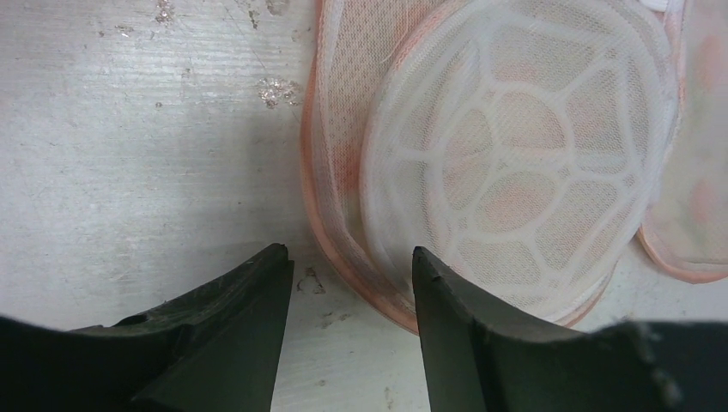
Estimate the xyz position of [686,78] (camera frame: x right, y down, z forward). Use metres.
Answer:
(0.179, -0.073, 0.202)

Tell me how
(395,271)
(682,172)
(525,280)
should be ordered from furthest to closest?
(682,172) > (525,280) > (395,271)

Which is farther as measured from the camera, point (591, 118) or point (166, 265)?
point (591, 118)

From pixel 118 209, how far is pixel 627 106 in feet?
0.775

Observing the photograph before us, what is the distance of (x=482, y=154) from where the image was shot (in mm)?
172

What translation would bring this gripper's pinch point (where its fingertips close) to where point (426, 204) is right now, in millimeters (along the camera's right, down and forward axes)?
(34, -20, 21)

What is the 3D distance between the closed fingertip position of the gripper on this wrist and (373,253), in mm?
20

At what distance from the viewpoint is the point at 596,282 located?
0.671 feet

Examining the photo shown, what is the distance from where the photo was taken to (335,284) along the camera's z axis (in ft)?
0.545

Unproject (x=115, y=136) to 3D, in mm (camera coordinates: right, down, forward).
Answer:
(-86, -26, 128)

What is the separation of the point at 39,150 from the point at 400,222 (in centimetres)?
13.5

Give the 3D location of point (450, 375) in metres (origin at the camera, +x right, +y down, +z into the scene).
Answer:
(0.019, 0.036, 0.081)

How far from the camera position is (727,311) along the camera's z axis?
0.264 metres

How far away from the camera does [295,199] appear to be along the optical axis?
152 millimetres

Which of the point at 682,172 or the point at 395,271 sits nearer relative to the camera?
the point at 395,271

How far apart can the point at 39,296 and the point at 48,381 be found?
0.403 ft

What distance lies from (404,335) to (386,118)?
0.105 m

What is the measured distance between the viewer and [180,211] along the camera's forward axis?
0.140 m

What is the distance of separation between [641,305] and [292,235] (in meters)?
0.228

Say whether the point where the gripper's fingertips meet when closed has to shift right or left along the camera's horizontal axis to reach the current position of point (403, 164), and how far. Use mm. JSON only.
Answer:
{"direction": "right", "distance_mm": 23}

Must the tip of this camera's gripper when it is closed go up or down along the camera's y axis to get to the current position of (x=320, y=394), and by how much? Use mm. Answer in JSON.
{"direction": "down", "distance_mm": 71}

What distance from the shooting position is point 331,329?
0.171 metres

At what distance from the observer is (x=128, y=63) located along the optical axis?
0.124 metres

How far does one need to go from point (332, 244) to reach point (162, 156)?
0.073 metres

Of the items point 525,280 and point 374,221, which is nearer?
point 374,221

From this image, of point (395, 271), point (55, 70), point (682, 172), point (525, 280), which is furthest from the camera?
point (682, 172)

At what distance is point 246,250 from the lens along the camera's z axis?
0.151 meters
